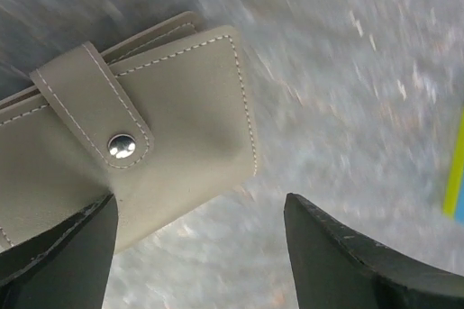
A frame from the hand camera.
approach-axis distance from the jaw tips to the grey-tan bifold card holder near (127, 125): 9 millimeters
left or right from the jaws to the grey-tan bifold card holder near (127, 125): left
